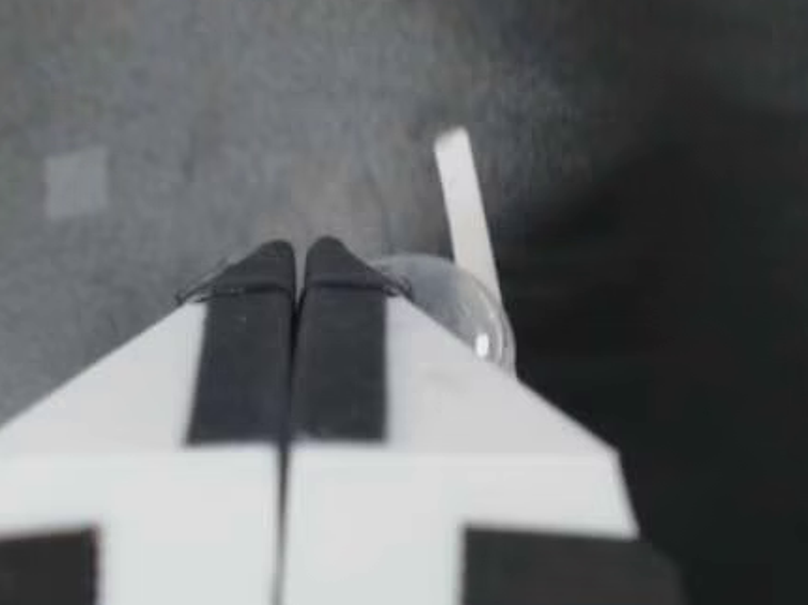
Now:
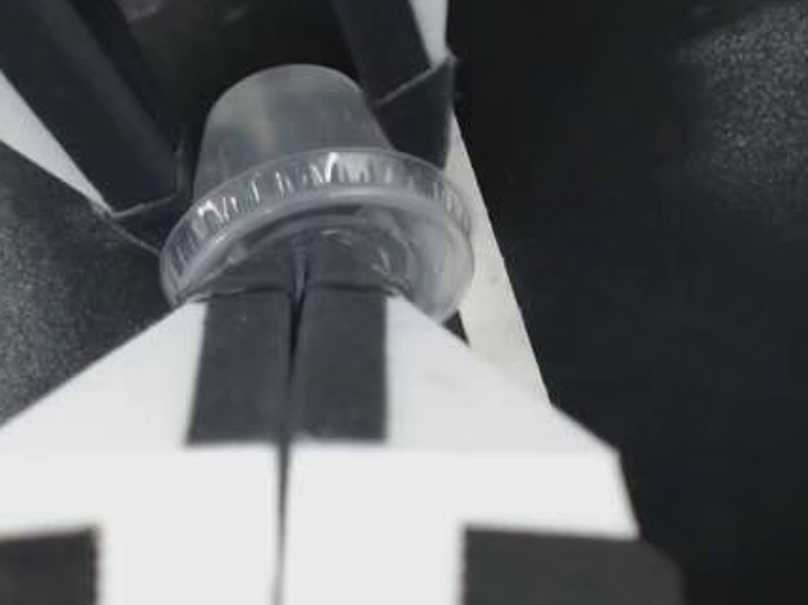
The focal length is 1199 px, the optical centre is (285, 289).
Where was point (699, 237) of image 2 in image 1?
[649, 403]
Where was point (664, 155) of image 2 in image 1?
[633, 347]
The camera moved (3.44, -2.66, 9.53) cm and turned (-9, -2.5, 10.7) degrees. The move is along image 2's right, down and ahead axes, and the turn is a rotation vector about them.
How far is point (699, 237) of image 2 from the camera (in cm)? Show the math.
Match in image 1: (649, 403)
Lens distortion: small
With the camera's turn undone = (649, 403) rotated by (9, 2.5, -10.7) degrees = (705, 140)
Disparity in y = 140 − 237 = -97 px
Pixels from centre = 140 − 289 = -149 px
Depth = (focal length × move down − pixels from centre × move ahead) / disparity = (1199 × (-2.66) − (-149) × 9.53) / (-97) = (-3189.34 − (-1419.97)) / (-97) = -1769.37 / (-97) = 18.2 cm
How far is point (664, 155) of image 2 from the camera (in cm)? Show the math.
Match in image 1: (633, 347)
Lens distortion: small
With the camera's turn undone = (633, 347) rotated by (9, 2.5, -10.7) degrees = (681, 86)
Disparity in y = 86 − 155 = -69 px
Pixels from centre = 86 − 289 = -203 px
Depth = (focal length × move down − pixels from centre × move ahead) / disparity = (1199 × (-2.66) − (-203) × 9.53) / (-69) = (-3189.34 − (-1934.59)) / (-69) = -1254.75 / (-69) = 18.2 cm
